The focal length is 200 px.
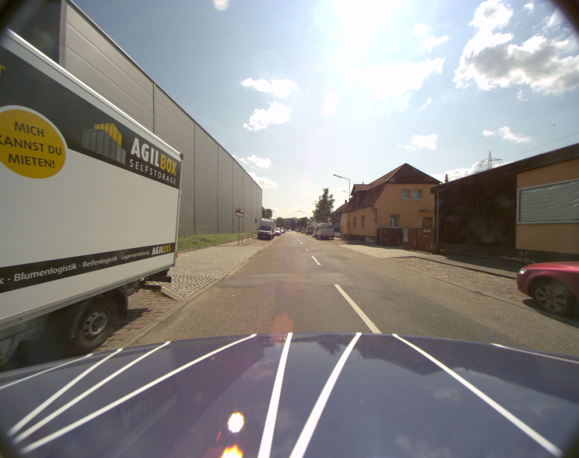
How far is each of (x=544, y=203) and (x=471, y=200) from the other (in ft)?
9.27

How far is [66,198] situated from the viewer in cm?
213

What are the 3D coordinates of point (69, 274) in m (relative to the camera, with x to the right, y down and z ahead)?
(-2.37, 0.46, 2.18)

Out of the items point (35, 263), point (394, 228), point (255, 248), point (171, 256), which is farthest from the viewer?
point (394, 228)

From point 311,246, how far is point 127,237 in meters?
14.7

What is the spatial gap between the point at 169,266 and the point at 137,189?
1.75 m

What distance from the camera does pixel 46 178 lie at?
1.92 metres

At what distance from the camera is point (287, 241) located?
2673 cm

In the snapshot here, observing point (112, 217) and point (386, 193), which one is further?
point (386, 193)

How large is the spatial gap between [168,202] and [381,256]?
11.0 m

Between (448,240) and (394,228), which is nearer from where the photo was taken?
(448,240)

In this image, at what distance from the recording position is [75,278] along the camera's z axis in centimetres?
222

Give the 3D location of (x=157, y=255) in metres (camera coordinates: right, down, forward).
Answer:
(-2.45, 0.44, 3.75)

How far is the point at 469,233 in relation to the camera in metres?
10.1

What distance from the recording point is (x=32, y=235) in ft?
6.09

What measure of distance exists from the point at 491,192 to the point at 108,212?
12987 millimetres

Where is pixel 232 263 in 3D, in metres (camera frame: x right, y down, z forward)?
(-2.88, 1.58, 10.00)

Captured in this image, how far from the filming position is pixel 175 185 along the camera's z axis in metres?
4.18

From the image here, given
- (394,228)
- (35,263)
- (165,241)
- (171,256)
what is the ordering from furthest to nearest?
(394,228) → (171,256) → (165,241) → (35,263)

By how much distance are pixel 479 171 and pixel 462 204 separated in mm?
1748

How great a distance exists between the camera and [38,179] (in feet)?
6.08

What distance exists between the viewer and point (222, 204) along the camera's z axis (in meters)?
24.3

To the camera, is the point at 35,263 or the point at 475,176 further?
the point at 475,176
